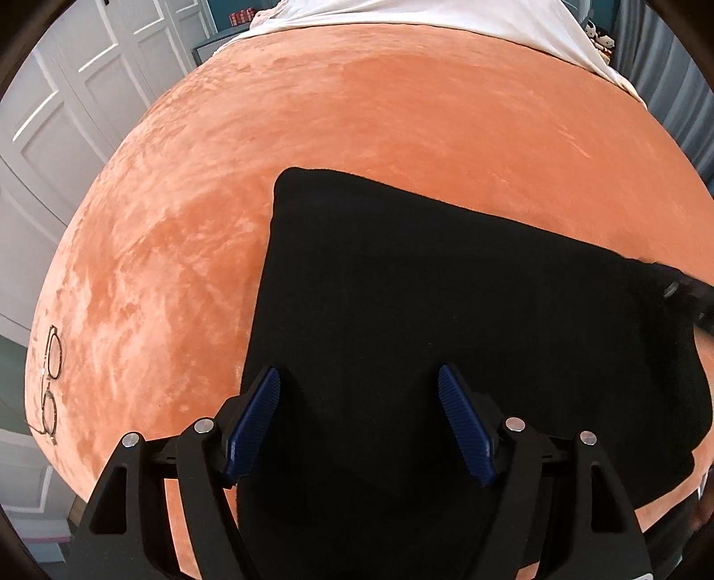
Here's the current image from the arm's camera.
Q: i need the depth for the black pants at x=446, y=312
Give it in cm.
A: 14.7 centimeters
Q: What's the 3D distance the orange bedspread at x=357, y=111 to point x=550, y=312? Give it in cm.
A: 30.1 centimeters
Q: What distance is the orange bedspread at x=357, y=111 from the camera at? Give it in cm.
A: 27.7 centimeters
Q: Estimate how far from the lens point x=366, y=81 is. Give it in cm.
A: 31.8 centimeters
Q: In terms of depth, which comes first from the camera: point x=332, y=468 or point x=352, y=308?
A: point x=332, y=468
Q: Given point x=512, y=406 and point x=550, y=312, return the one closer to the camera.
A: point x=512, y=406
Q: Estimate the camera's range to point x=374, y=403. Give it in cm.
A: 12.9 centimeters
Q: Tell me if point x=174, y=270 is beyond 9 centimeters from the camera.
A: yes
